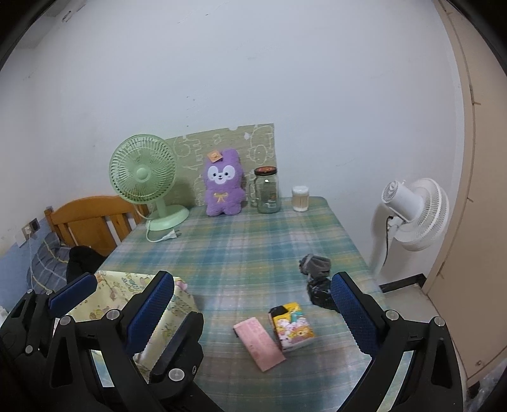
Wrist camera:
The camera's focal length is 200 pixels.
How long is the purple plush at 224,196 physically, in cm? Round it. -> It's about 22 centimeters long.
Looking at this photo, is the green fan at 143,163 or the pink packet at 254,337 farther from where the picture was taken? -> The more distant is the green fan.
Across, is the purple plush at 224,196 bigger than 6.9 centimeters? Write 1 for yes and 0 for no. -> 1
Which has the larger depth value, the purple plush at 224,196 or the yellow cartoon-print box at 293,331? -> Probably the purple plush.
Distance, the green fan at 143,163 to the purple plush at 224,196, in cm? Round it. -> Roughly 28 centimeters in a straight line.
